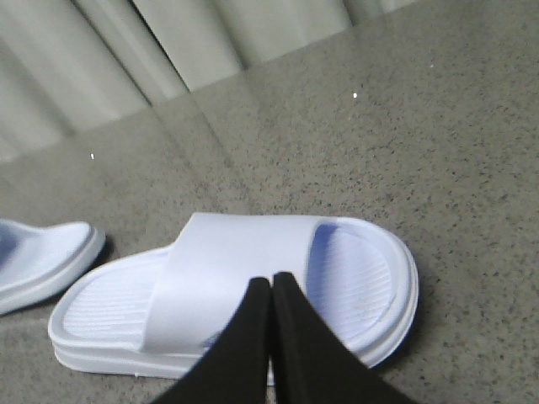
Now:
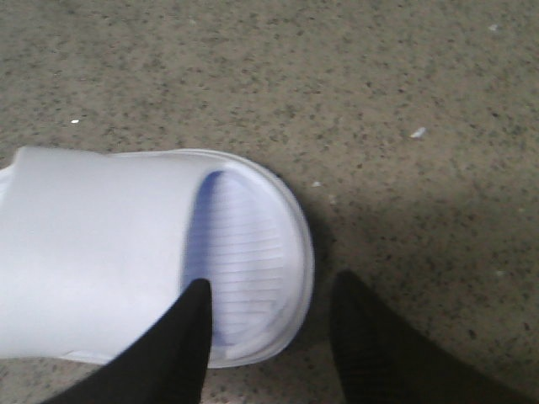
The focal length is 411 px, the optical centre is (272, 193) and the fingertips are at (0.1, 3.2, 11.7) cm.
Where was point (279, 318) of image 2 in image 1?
[388, 311]
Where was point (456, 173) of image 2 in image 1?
out of view
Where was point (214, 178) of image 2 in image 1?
[329, 234]
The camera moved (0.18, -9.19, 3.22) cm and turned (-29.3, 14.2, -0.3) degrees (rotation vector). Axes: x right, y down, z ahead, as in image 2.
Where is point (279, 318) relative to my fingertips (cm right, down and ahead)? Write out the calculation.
Match in image 1: (388, 311)
Lens distortion: small
Without the rotation = (388, 311) rotated by (29.3, -14.2, 0.3) degrees = (280, 95)
Parallax in y = 95 − 318 = -223 px
Pixels from centre = 95 − 193 = -98 px
Depth = (focal length × move down − pixels from centre × move ahead) / parallax = (411 × (-9.19) − (-98) × 3.22) / (-223) = (-3777.09 − (-315.56)) / (-223) = -3461.53 / (-223) = 15.5 cm
Right of the camera = (x − centre x) × depth / focal length = (279 − 272) × 15.5 / 411 = 0.3 cm
Down from the camera = (y − centre y) × depth / focal length = (318 − 193) × 15.5 / 411 = 4.7 cm
Offset = (right, down, depth) − fingertips = (0.3, 4.7, 15.5) − (0.1, 3.2, 11.7) = (0.2, 1.5, 3.8) cm
If I closed now, would that point be between the fingertips? no
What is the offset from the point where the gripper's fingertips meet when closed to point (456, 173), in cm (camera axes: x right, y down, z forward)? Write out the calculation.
Match in image 1: out of view, so can't triangulate
Depth by eye ≈ 19.1 cm
Right of the camera = (x − centre x) × depth / focal length = (456 − 272) × 19.1 / 411 = 8.6 cm
Down from the camera = (y − centre y) × depth / focal length = (173 − 193) × 19.1 / 411 = -0.9 cm
Offset = (right, down, depth) − fingertips = (8.6, -0.9, 19.1) − (0.1, 3.2, 11.7) = (8.5, -4.1, 7.4) cm
If I closed now, would that point be between the fingertips? no
